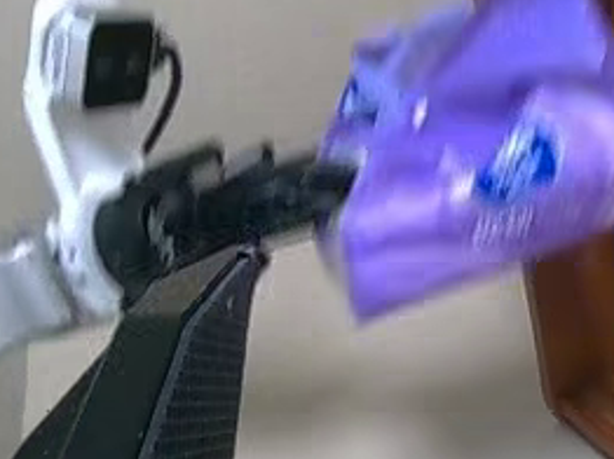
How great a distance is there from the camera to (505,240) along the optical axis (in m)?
0.28

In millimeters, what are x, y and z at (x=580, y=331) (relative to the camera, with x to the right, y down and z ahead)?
(123, 46, 404)

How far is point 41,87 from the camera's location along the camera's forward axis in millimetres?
388

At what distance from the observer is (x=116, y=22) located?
0.39 metres

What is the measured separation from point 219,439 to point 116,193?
0.30 metres

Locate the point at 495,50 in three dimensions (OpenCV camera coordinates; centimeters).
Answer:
(5.8, -5.5, 28.0)

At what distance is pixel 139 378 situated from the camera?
83 millimetres

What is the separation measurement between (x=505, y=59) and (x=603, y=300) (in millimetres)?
167

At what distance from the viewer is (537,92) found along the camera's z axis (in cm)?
27.0

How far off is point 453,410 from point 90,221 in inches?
7.91

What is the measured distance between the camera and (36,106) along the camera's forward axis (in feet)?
1.28

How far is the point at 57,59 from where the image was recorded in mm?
381

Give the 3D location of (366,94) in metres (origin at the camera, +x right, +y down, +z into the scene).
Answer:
(0.023, -0.051, 0.348)

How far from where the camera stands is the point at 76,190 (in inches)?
15.54

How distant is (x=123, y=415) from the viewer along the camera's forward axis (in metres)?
0.08
